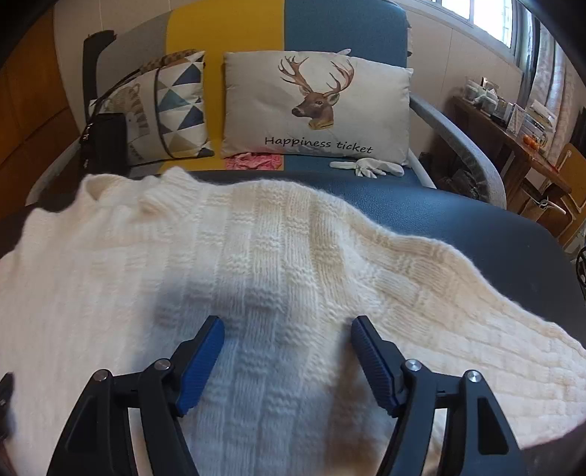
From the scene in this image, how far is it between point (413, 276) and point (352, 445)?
0.360 feet

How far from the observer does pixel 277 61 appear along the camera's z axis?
0.457 metres

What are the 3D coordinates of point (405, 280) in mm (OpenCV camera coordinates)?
(74, 26, 135)

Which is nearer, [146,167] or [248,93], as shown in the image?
[248,93]

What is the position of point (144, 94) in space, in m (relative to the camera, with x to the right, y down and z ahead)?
(-0.417, -0.425, 0.457)

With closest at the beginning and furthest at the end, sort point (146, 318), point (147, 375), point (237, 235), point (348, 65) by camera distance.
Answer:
point (147, 375) → point (146, 318) → point (237, 235) → point (348, 65)

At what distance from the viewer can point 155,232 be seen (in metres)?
0.154

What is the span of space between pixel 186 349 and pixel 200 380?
1.4 centimetres

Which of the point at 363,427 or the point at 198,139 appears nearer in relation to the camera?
the point at 363,427

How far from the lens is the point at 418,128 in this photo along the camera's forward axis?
2.990 feet

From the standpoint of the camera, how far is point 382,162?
0.570 m

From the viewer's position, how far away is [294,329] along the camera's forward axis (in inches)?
4.37

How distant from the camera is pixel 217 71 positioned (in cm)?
51.1

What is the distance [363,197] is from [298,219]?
82 millimetres

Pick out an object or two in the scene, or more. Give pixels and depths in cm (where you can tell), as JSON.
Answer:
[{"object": "white glove", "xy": [366, 168], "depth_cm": 55.9}, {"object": "table", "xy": [459, 220], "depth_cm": 20.0}, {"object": "cluttered wooden shelf", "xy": [532, 156]}, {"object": "pink cloth", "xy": [254, 161], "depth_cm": 57.0}, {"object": "deer cushion", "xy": [314, 105], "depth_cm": 49.6}]

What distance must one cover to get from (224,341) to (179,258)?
0.065 meters

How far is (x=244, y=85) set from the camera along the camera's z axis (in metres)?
0.486

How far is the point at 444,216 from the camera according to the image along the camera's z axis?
0.201 m
